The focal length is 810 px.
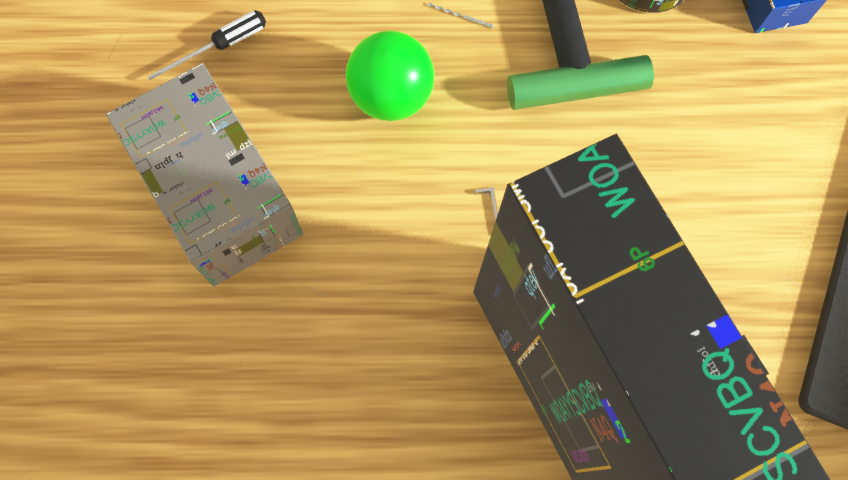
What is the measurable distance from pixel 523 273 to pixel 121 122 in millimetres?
307

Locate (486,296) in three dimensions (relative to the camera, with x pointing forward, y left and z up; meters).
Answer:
(0.553, -0.043, -0.039)

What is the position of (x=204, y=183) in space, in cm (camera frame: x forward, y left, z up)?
(54.5, 14.8, 3.8)

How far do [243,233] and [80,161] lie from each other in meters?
0.175

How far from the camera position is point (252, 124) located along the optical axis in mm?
631

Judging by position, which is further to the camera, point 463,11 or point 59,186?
point 463,11

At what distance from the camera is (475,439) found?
562mm

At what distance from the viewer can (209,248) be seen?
53.1 cm

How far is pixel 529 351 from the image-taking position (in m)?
0.502

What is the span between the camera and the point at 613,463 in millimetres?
429

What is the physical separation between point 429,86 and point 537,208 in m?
0.242

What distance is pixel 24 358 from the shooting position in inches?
22.58

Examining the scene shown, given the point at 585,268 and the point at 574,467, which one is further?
the point at 574,467

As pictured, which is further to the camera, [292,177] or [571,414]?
[292,177]

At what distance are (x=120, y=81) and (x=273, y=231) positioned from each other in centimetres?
19.6

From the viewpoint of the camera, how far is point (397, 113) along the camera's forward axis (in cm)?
59.5

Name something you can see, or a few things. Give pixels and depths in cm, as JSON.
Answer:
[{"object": "hex key", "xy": [492, 199], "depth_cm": 61.2}, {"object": "hammer", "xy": [576, 67], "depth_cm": 62.2}]

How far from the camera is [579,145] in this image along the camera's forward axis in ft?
2.068
